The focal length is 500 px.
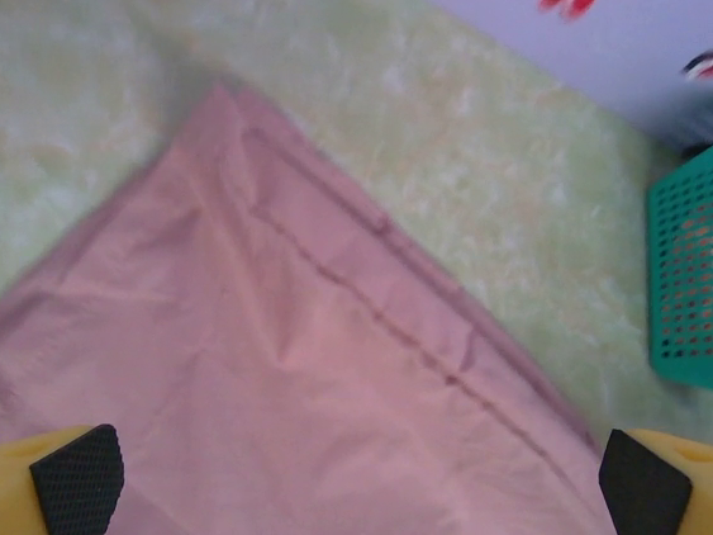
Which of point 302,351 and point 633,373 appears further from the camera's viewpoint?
point 633,373

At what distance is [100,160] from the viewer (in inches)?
10.24

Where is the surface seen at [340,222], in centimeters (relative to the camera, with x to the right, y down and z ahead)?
(-1.1, -2.9, 32.5)

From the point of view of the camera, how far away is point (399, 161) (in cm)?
35.8

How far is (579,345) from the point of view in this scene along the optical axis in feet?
1.380

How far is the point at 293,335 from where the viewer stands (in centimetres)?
29.7

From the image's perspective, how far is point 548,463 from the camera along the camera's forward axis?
372 millimetres

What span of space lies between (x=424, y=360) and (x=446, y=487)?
0.085 metres

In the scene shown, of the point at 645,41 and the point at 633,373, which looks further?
the point at 633,373

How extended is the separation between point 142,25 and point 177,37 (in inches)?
0.78

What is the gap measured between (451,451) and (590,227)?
9.82 inches

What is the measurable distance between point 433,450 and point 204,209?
21.3 cm

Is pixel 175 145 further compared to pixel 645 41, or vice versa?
pixel 645 41

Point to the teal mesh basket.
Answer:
(709,279)

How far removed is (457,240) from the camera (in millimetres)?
373

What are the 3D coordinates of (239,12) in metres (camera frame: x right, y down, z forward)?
(-0.074, -0.163, 0.315)

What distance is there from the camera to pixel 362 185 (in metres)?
0.339

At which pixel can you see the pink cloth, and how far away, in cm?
(315,392), 29.8 cm

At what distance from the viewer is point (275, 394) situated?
0.286 metres
